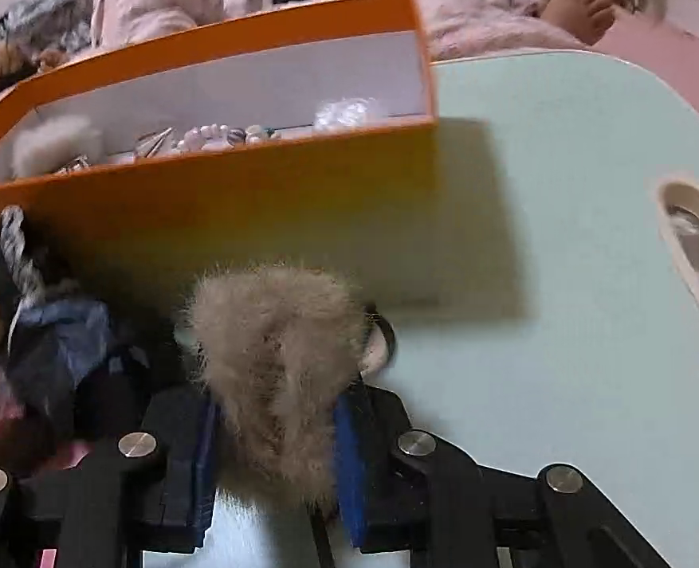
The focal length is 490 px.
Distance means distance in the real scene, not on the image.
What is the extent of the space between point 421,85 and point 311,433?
17.8 cm

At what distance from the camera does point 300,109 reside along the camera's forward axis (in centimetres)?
23.5

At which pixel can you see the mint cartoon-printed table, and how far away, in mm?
[553,267], 163 mm

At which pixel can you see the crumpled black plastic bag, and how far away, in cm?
[71,342], 12.3 cm

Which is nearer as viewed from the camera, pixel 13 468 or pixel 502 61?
pixel 13 468

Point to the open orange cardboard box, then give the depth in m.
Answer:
[194, 203], 0.131 m

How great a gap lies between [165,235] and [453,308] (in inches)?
3.74

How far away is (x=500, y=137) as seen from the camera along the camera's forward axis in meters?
0.220

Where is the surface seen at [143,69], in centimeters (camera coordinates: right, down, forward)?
(-10.9, -11.5, 22.8)

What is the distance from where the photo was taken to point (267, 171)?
4.76 inches

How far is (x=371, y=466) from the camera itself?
80 millimetres

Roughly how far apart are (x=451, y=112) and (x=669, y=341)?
163 millimetres

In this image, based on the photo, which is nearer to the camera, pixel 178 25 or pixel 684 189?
pixel 684 189

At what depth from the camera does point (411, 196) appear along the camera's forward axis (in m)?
0.124

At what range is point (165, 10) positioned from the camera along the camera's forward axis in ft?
1.819

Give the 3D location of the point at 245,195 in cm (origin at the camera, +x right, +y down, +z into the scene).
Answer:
(-2.8, -2.4, 12.7)

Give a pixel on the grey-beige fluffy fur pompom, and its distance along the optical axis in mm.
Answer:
(278, 370), 90 mm

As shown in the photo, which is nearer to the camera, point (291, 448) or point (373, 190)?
point (291, 448)

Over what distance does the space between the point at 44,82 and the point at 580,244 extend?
0.294 metres

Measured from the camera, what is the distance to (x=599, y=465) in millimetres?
114

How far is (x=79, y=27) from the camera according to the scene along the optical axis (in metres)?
1.127
